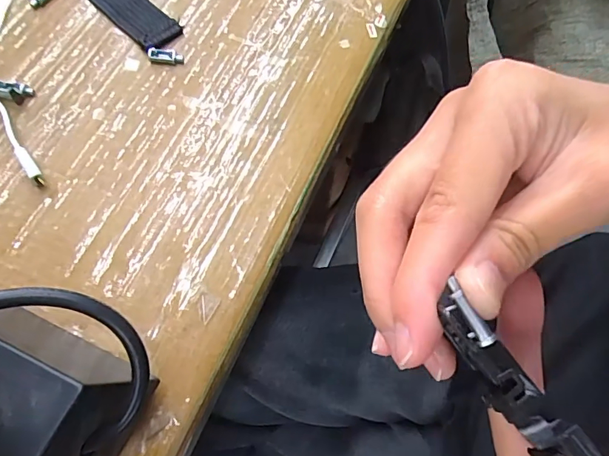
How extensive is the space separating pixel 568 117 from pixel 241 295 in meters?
0.146

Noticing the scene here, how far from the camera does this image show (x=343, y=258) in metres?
1.119

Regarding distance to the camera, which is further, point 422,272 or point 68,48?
point 68,48

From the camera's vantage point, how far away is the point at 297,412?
35.9 centimetres

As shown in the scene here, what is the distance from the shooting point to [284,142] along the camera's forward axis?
0.790ft

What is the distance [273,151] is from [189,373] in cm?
11.6

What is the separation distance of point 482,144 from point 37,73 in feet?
0.782

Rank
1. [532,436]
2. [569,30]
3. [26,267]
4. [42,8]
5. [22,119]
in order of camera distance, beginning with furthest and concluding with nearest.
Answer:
[569,30] > [42,8] > [22,119] > [26,267] > [532,436]

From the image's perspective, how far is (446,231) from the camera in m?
0.116

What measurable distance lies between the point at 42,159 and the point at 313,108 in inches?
5.56

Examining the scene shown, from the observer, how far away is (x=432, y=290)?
0.114 m

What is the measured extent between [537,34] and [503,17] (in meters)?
0.090

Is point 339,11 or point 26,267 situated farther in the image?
point 339,11

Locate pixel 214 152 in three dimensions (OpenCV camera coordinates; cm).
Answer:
(-4.6, -3.9, 23.5)

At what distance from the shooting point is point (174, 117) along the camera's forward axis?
242 mm

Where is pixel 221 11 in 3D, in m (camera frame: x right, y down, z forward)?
(-0.049, -0.128, 0.269)

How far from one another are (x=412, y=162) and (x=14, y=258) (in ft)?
0.594

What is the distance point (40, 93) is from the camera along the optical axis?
24.3cm

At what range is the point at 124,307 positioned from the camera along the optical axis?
20.1 cm

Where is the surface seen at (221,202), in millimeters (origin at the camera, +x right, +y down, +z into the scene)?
(-41, -13, 225)

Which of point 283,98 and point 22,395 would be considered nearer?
point 22,395

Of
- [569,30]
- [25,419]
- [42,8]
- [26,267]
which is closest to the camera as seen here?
[25,419]

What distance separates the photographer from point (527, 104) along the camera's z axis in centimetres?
12.2
